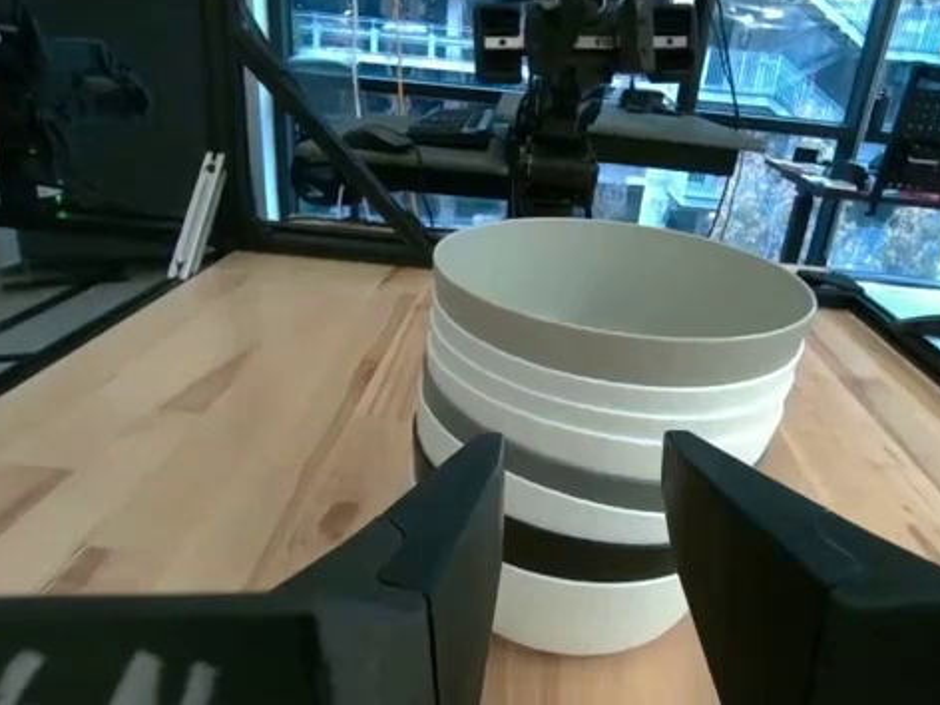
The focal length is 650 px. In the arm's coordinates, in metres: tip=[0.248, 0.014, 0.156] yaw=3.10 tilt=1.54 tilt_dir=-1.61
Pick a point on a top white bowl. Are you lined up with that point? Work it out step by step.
Top white bowl: pixel (622, 303)
Where the gripper would land if lowered straight down: below the image
Offset right in the image ≈ 0.042 m
Offset up in the image ≈ 0.226 m
Image right, in the arm's axes = (cos(yaw), sin(yaw)) = (cos(3.10), sin(3.10)) = (-0.999, 0.042)
Image up, in the arm's axes = (-sin(yaw), cos(yaw)) = (-0.042, -0.999)
Move = offset right · image right + offset up · image up = 0.042 · (-0.999, 0.042) + 0.226 · (-0.042, -0.999) = (-0.051, -0.224) m
Goal = tip + move = (0.248, 0.014) + (-0.051, -0.224) = (0.197, -0.210) m
Distance to move = √((-0.051)² + (-0.224)²) = 0.230 m
Lined up (within 0.02 m)? 0.230 ≥ 0.02, so no
